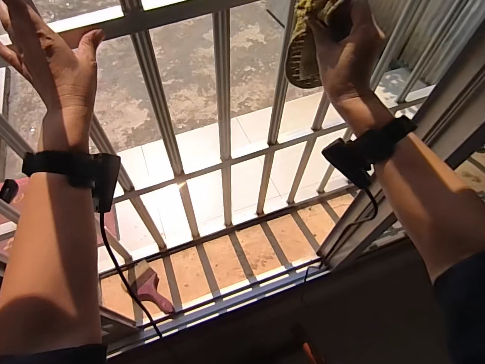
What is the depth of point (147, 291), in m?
0.902
